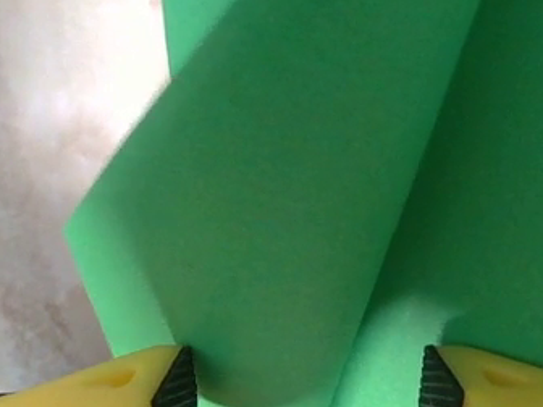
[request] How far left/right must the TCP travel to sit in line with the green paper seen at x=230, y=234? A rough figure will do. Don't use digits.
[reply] one centimetre to the left
